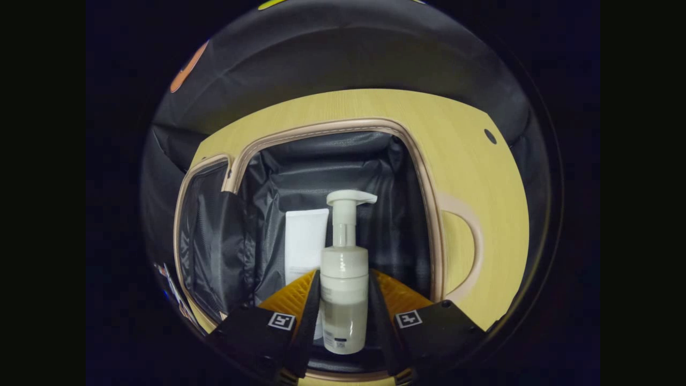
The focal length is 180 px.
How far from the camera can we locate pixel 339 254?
11.9cm

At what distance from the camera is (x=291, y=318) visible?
63 millimetres

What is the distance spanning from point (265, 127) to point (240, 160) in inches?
8.64

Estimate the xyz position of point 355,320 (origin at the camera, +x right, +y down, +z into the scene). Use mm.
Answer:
(8, 110, 97)

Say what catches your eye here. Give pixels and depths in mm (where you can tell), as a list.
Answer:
- suitcase (423, 177): 143 mm
- beige handle (478, 246)
- white tube (304, 241): 198 mm
- white pump bottle (344, 284): 110 mm

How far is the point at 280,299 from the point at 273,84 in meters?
0.50

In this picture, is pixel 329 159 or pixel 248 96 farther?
pixel 248 96

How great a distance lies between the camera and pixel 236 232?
0.539ft

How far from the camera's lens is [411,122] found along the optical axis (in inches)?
11.67

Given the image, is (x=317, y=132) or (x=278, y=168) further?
(x=278, y=168)

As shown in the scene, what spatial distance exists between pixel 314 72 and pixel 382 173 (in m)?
0.34

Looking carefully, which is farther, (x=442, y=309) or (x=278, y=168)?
(x=278, y=168)

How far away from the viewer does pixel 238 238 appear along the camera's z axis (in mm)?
165

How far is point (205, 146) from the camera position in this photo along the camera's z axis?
37.8 cm

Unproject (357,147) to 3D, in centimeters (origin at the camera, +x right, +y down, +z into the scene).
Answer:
(1.5, -6.6, 19.3)

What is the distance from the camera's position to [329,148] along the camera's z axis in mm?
195

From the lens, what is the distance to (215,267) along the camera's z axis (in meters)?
0.13

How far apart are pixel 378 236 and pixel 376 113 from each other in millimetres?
284
